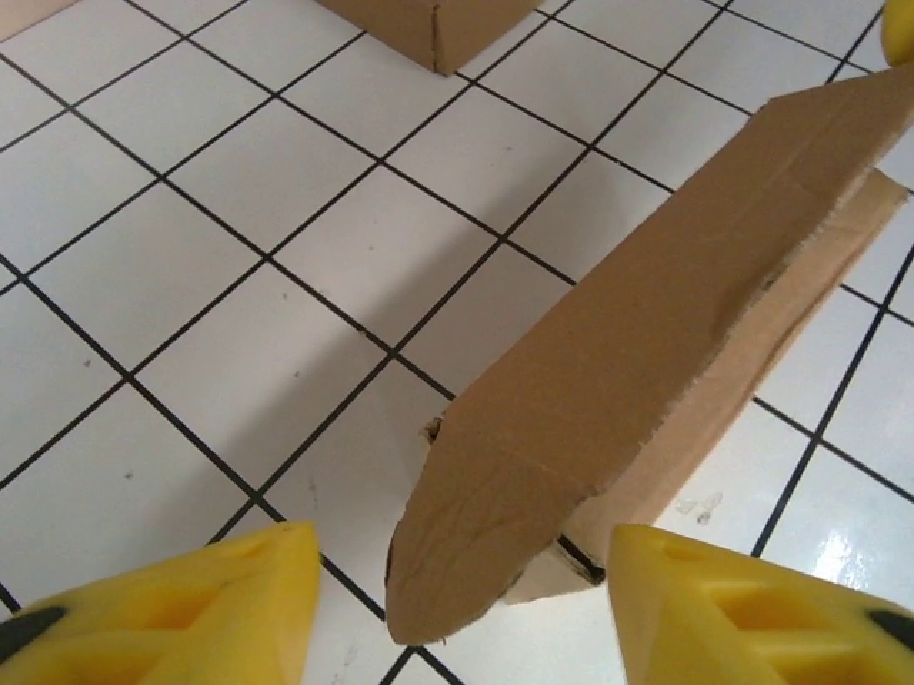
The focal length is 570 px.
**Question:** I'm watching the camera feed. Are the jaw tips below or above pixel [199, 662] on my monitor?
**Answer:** Above

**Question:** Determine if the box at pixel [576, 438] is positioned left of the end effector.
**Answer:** No

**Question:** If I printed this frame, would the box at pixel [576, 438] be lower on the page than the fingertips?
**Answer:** No

